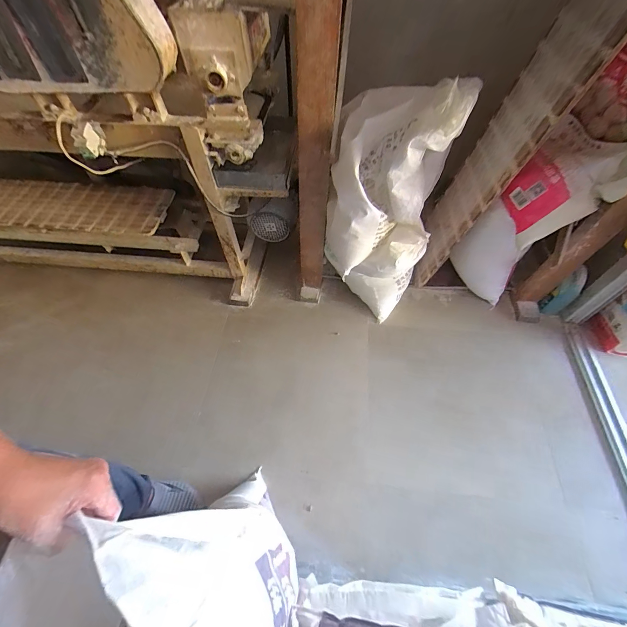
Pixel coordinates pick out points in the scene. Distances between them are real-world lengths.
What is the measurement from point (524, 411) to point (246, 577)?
1030 mm

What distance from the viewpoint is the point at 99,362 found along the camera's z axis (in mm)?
1212

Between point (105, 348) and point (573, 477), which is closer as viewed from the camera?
point (573, 477)

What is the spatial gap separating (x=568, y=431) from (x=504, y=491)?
0.313 metres

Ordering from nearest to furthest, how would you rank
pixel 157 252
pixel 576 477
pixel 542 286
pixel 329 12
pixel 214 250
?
pixel 329 12
pixel 576 477
pixel 542 286
pixel 157 252
pixel 214 250

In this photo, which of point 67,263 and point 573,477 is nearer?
point 573,477

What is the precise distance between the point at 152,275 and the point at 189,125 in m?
0.791

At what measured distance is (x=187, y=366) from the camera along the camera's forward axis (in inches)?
49.33

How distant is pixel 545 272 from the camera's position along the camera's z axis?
1134mm

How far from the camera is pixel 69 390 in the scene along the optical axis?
1.110 metres

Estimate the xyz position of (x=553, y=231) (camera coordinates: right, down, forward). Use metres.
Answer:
(0.718, -0.246, 0.950)

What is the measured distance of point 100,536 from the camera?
0.317 meters

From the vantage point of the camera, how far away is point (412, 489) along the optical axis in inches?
38.78

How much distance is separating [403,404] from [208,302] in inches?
34.83

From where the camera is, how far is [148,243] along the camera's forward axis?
1.274 meters

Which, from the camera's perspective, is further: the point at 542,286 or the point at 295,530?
the point at 542,286

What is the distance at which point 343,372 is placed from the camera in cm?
123.0

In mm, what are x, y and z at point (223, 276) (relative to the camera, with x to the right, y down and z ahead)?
(-391, -160, 1373)

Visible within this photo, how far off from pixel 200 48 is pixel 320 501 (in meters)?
1.236

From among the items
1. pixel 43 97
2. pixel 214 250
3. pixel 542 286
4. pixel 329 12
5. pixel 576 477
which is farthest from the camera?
pixel 214 250

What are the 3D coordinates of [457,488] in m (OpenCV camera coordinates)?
(0.436, 0.531, 0.963)

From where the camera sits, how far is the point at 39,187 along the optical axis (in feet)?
4.203

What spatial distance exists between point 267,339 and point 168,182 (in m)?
0.940
